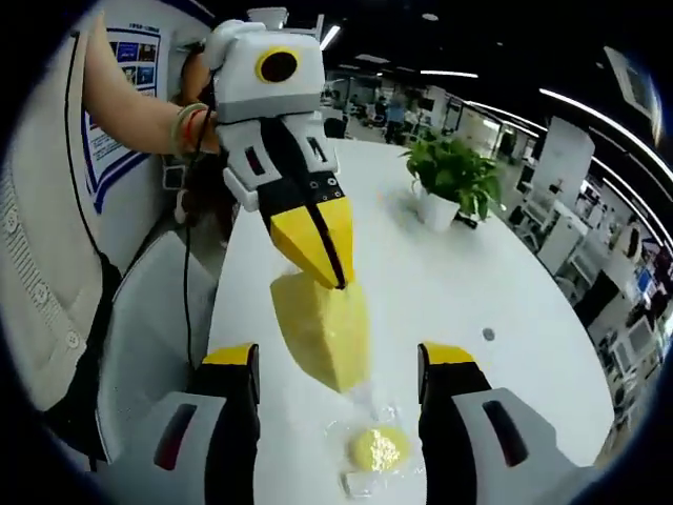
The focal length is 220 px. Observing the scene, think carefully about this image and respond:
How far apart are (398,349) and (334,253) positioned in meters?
0.34

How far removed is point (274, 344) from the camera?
36.2 centimetres

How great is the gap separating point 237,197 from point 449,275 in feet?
1.91

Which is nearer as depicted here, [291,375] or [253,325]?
[291,375]

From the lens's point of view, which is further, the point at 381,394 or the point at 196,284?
the point at 196,284

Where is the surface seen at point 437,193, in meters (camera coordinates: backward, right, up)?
(-0.639, 0.316, 0.178)

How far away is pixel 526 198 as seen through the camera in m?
2.35

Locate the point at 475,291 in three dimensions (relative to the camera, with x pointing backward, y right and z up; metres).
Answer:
(-0.518, 0.378, -0.117)

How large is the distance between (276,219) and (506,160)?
5.88 meters

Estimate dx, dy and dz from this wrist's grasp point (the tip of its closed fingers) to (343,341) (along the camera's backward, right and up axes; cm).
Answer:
(-0.5, -0.8, -0.3)

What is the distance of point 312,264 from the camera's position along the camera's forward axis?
11.2 centimetres

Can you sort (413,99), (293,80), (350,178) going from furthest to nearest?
(413,99) → (350,178) → (293,80)

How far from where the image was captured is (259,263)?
50.9 centimetres

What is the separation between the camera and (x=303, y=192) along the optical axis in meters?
0.13

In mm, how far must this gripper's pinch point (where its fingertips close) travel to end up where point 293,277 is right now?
60

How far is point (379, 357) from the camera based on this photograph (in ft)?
1.20

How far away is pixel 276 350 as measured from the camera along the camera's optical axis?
0.35 m

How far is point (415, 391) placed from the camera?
31.4 cm

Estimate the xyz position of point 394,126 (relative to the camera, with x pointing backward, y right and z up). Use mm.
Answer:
(-4911, 1440, 3117)

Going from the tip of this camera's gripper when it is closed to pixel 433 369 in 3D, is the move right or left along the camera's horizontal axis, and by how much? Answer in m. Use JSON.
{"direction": "right", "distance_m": 0.030}

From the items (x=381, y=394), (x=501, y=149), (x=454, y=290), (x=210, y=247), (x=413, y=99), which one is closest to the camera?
(x=381, y=394)

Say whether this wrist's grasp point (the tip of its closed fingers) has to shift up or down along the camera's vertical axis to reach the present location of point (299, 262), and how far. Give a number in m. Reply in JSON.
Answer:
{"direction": "up", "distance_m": 0.048}

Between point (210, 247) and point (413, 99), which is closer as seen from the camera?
point (210, 247)

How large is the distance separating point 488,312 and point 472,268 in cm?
16.9

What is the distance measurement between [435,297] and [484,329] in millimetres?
154

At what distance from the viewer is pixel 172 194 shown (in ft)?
6.21

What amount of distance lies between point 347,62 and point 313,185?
6.17 m
